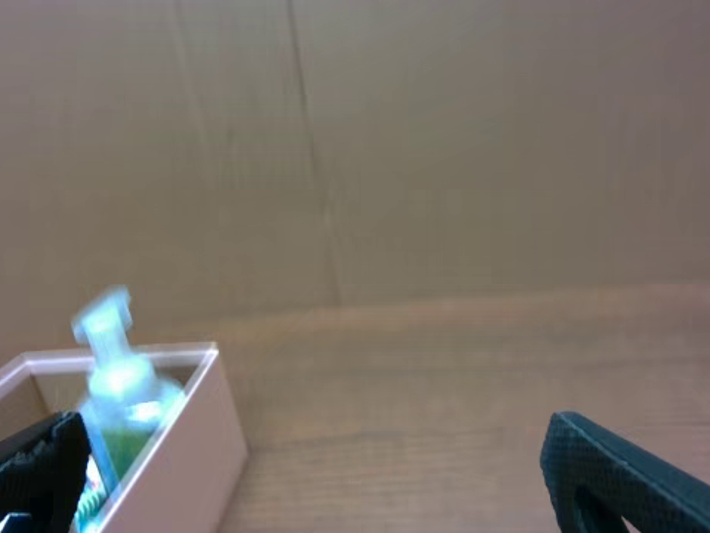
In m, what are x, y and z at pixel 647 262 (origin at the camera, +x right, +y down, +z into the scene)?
(0.339, -0.004, 0.592)

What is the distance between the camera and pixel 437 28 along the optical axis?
1.698ft

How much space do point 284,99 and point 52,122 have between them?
315mm

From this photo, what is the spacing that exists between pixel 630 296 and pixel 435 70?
0.340m

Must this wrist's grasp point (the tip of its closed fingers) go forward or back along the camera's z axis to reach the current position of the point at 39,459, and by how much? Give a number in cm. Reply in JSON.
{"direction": "back", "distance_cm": 2.0}

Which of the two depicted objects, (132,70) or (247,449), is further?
(132,70)

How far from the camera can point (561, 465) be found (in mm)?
93

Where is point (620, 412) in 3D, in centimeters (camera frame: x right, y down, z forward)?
(21.1, 11.7, 40.4)

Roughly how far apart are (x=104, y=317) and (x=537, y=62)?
487 mm

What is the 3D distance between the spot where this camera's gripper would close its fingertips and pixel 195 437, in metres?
0.256

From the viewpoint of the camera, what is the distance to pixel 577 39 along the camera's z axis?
511mm

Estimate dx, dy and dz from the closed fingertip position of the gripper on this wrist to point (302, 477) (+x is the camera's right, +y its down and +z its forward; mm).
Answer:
(-32, 131, 280)

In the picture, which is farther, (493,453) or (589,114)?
(589,114)

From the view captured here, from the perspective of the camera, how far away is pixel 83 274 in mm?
676

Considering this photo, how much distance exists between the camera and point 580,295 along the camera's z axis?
598 millimetres

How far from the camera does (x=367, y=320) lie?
0.610m

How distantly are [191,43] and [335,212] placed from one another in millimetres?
261

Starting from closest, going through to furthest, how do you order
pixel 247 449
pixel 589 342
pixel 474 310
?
pixel 247 449, pixel 589 342, pixel 474 310

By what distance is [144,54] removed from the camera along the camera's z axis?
1.803 feet

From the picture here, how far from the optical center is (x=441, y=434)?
0.402 meters

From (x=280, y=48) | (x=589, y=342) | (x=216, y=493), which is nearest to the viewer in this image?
(x=216, y=493)

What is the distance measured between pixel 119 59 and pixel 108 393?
439mm

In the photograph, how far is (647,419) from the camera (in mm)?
392

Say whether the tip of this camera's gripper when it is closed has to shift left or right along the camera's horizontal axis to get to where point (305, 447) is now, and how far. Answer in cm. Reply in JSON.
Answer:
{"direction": "left", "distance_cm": 3.4}

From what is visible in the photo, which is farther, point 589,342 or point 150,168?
point 150,168

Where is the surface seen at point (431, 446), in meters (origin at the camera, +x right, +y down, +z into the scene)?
(0.060, 0.144, 0.391)

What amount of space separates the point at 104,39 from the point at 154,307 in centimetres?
36.2
